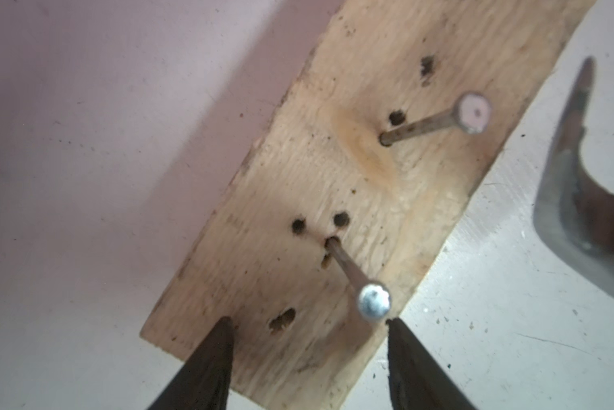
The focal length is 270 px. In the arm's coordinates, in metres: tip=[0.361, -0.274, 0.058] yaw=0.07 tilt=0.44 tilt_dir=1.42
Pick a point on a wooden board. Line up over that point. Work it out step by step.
Wooden board: pixel (418, 9)
Spot straight below the gripper: (307, 324)
Gap right in the picture ≈ 0.041 m
Gap up in the picture ≈ 0.107 m
Picture right, in the arm's axes = (cos(yaw), sin(yaw)) = (cos(0.07), sin(0.07)) = (0.998, 0.070)
Picture up, in the arm's axes = (-sin(yaw), cos(yaw)) = (-0.070, 0.998)
Move = gap right × picture right + gap up × picture up = 0.041 × (0.998, 0.070) + 0.107 × (-0.070, 0.998) = (0.033, 0.110) m
Goal = tip + move = (0.361, -0.274) + (0.033, 0.110) = (0.394, -0.164) m
Distance to move = √(0.033² + 0.110²) = 0.115 m
Lined up already (within 0.02 m)? 0.115 ≥ 0.02, so no
